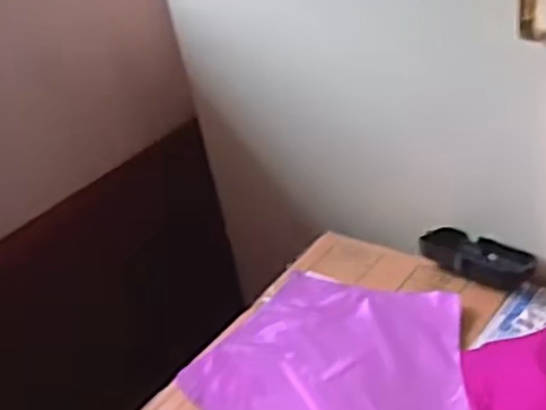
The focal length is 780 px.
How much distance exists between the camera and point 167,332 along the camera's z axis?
112.9 centimetres

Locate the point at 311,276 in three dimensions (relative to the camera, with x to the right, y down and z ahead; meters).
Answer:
(0.039, 0.069, 0.757)

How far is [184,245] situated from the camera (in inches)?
43.33

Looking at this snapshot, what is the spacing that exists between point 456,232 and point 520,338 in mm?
143

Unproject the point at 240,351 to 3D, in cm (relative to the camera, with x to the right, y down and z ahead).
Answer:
(-2.7, 12.8, 68.2)

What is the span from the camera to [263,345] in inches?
27.04

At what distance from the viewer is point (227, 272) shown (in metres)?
1.13

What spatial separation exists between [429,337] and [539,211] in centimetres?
16.5

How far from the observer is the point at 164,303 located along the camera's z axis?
1.12 meters

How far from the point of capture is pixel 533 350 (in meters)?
0.63

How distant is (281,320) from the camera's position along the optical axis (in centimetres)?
71.4

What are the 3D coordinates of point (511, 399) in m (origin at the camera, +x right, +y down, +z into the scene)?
(0.185, 0.151, 0.582)

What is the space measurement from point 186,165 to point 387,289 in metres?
0.43

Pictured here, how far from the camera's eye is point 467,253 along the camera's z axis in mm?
748

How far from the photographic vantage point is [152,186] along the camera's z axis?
1.07 meters
